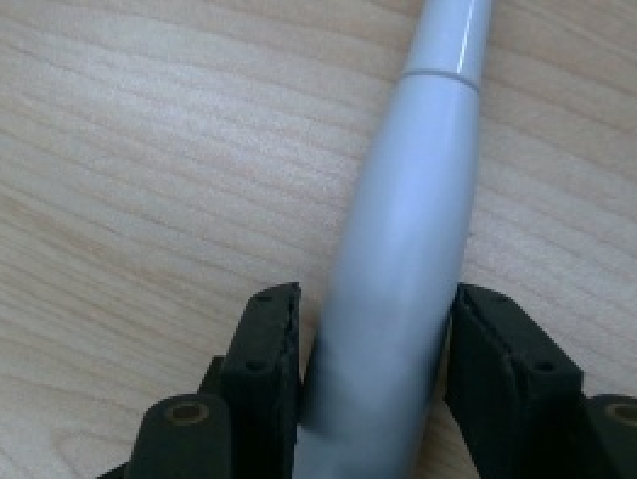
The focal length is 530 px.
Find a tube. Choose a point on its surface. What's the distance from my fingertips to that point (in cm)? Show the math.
Where the fingertips would meet: pixel (373, 332), depth ≈ 11.2 cm
Tube: pixel (370, 380), depth ≈ 8.6 cm
Ahead = object depth − fingertip depth = 8.6 − 11.2 = -2.6 cm
Right of the fingertips ≈ -0.3 cm
Down from the fingertips ≈ 0.6 cm
Distance = √(ahead² + right² + down²) = √((-2.6)² + (-0.3)² + 0.6²) = 2.7 cm
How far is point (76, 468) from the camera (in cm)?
11.9
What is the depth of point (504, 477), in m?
0.075
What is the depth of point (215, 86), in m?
0.117
